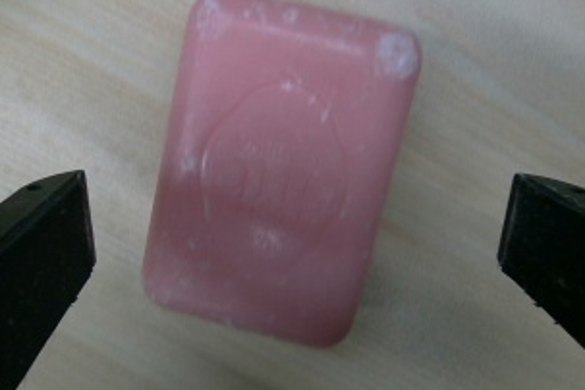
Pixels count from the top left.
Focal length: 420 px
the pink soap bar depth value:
9.2cm
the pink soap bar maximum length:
7.5cm
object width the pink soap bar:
5.1cm
